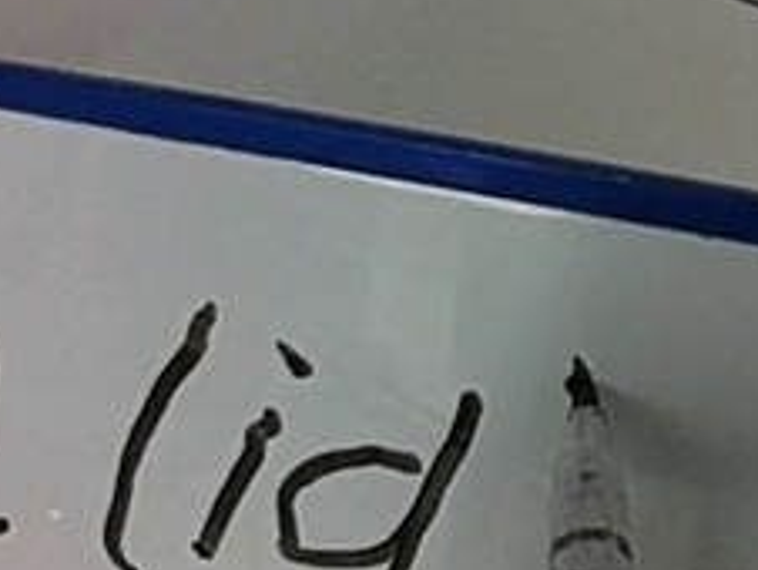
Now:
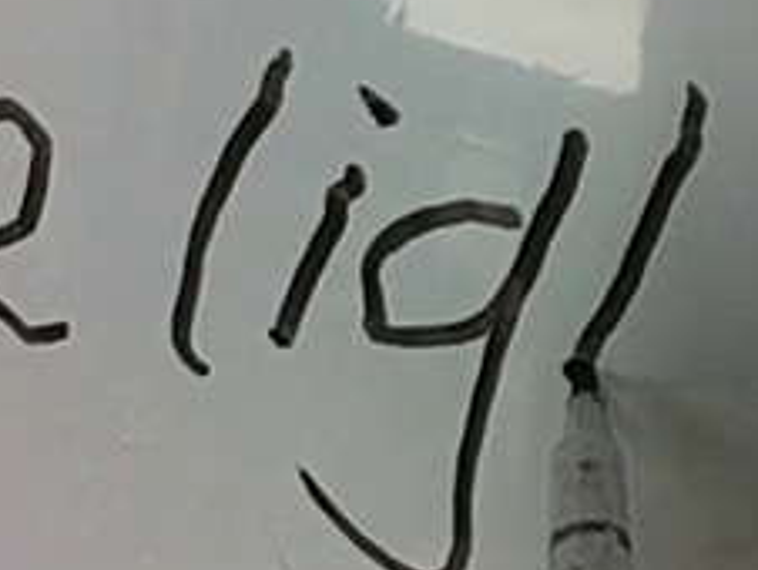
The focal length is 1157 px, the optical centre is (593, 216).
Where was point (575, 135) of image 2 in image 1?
[471, 396]
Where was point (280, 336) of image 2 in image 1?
[202, 549]
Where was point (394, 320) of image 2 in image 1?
[305, 543]
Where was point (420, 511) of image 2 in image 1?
out of view
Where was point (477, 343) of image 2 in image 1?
[380, 568]
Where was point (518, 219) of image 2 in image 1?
[418, 465]
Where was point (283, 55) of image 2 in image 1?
[208, 307]
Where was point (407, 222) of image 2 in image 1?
[318, 461]
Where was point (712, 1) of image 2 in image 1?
[600, 285]
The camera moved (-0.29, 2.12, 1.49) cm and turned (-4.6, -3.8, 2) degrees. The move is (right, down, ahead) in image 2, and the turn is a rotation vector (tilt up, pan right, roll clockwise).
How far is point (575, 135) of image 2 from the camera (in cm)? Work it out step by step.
Match in image 1: (471, 396)
Lens distortion: small
Without the rotation = (471, 396) rotated by (4.6, 3.8, -2) degrees = (554, 304)
Disparity in y = 304 − 135 = 169 px
Pixels from centre = 304 − 216 = 88 px
Depth = (focal length × move down − pixels from centre × move ahead) / disparity = (1157 × 2.12 − 88 × 1.49) / 169 = (2452.84 − 131.12) / 169 = 2321.72 / 169 = 13.7 cm
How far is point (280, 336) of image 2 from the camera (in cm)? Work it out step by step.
Match in image 1: (202, 549)
Lens distortion: too large to triangulate
Depth by eye ≈ 14.7 cm
